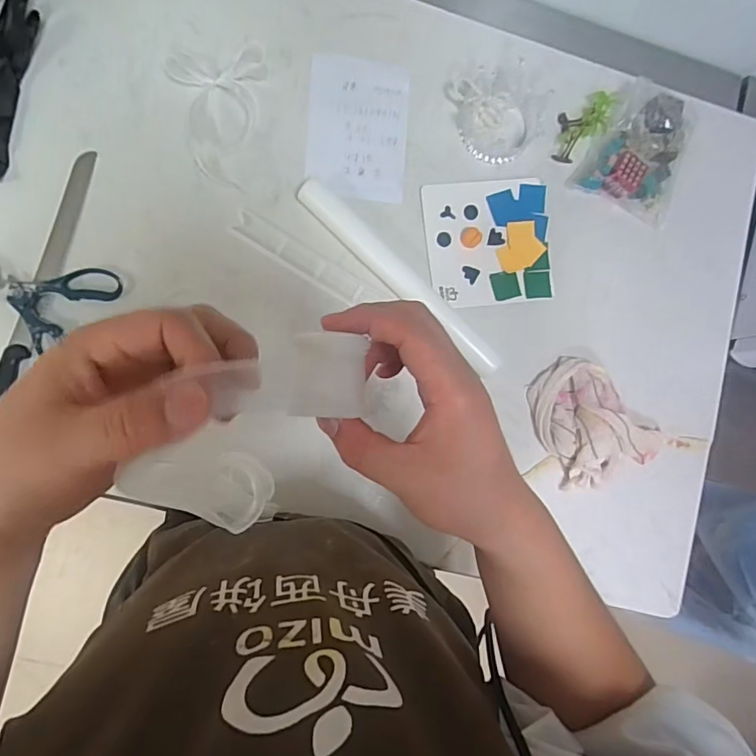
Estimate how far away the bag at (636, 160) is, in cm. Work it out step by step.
Endpoints: (665, 89), (613, 202)
Real size ≈ 16.7 cm
Size in the image = √((665 - 613)² + (202 - 89)²) = 124 px
Focal length ≈ 500 px
Distance from the camera = focal length · real size / size in the image = 500 · 16.7 / 124 = 67.3 cm
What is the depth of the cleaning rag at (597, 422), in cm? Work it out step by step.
Endpoints: (559, 357), (614, 471)
Real size ≈ 16.3 cm
Size in the image = √((614 - 559)² + (471 - 357)²) = 127 px
Distance from the camera = focal length · real size / size in the image = 500 · 16.3 / 127 = 64.2 cm
